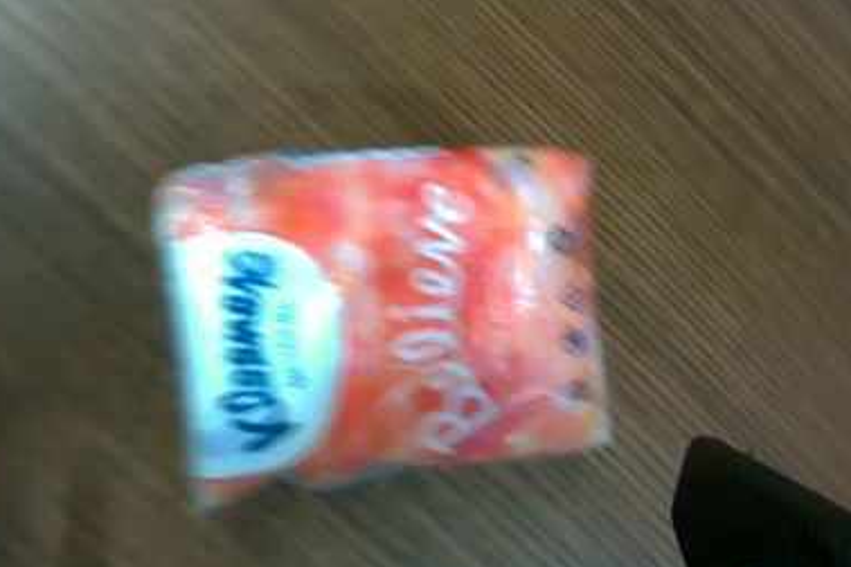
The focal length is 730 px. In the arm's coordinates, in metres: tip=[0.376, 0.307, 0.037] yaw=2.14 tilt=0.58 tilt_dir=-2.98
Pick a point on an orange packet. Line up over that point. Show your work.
Orange packet: at (377, 316)
Spot straight below the gripper: (297, 444)
Gap right in the picture ~ 0.012 m
Gap up in the picture ~ 0.019 m
Picture right, in the arm's axes = (cos(yaw), sin(yaw)) = (cos(2.14), sin(2.14)) = (-0.539, 0.842)
Picture up, in the arm's axes = (-sin(yaw), cos(yaw)) = (-0.842, -0.539)
Move = gap right * picture right + gap up * picture up = 0.012 * (-0.539, 0.842) + 0.019 * (-0.842, -0.539) = (-0.022, 0.000) m
Target = tip + move = (0.376, 0.307) + (-0.022, 0.000) = (0.354, 0.307) m
Length of the move = sqrt((-0.022)**2 + 0.000**2) = 0.022 m
Already lined up (within 0.02 m)? 0.022 >= 0.02, so no
